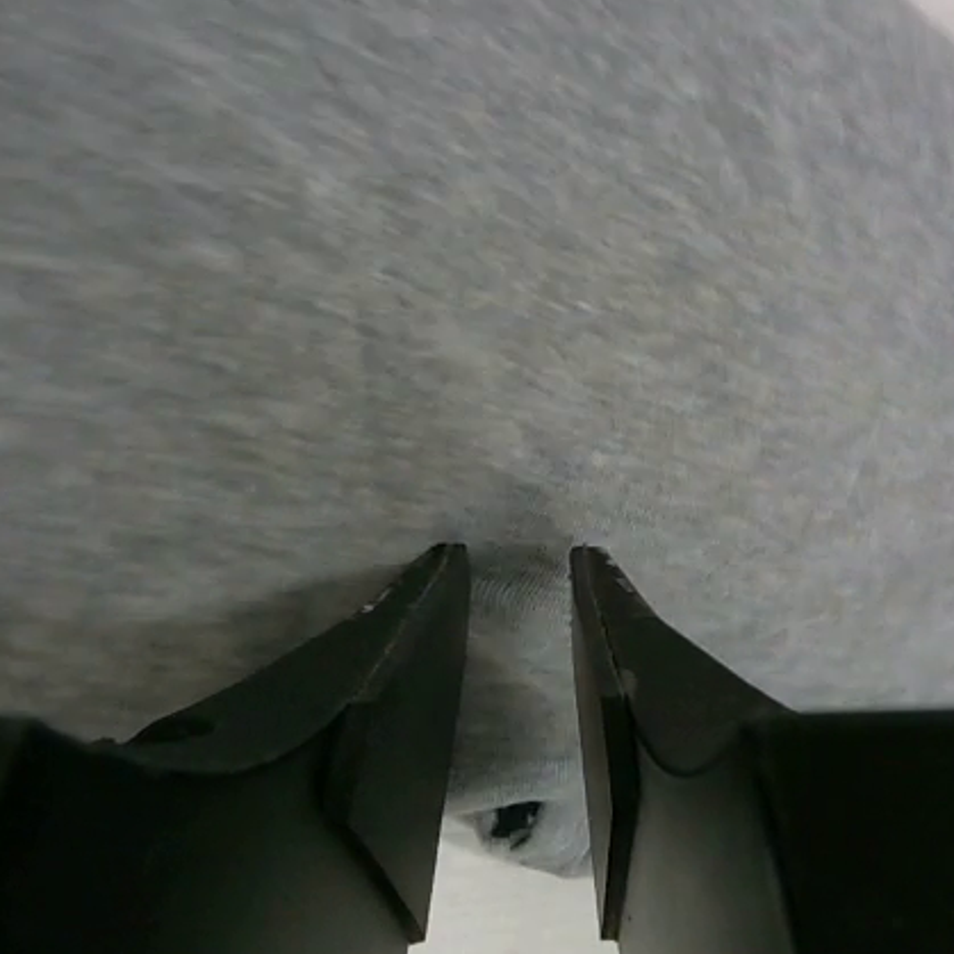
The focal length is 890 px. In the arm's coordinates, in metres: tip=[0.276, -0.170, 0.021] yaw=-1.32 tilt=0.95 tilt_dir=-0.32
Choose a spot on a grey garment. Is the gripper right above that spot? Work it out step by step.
Grey garment: at (278, 249)
Spot straight below the gripper: (481, 557)
Gap right in the image: about -0.035 m
Gap up in the image: about 0.050 m
Image right, in the arm's axes = (cos(yaw), sin(yaw)) = (cos(-1.32), sin(-1.32)) = (0.248, -0.969)
Image up, in the arm's axes = (-sin(yaw), cos(yaw)) = (0.969, 0.248)
Move = gap right * image right + gap up * image up = -0.035 * (0.248, -0.969) + 0.050 * (0.969, 0.248) = (0.040, 0.046) m
Target = tip + move = (0.276, -0.170) + (0.040, 0.046) = (0.316, -0.124) m
Length of the move = sqrt(0.040^2 + 0.046^2) = 0.061 m
Lined up (within 0.02 m)? 0.061 >= 0.02, so no
